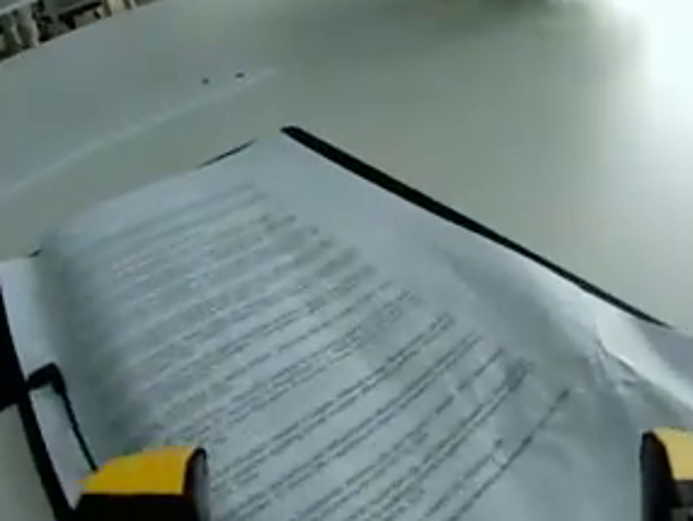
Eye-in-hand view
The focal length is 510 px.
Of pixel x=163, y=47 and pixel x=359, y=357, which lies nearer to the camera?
Pixel x=359, y=357

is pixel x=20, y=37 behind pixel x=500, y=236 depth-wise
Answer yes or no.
Yes

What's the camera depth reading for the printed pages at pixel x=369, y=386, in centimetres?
About 17.9 cm

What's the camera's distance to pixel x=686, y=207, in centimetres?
About 24.8 cm

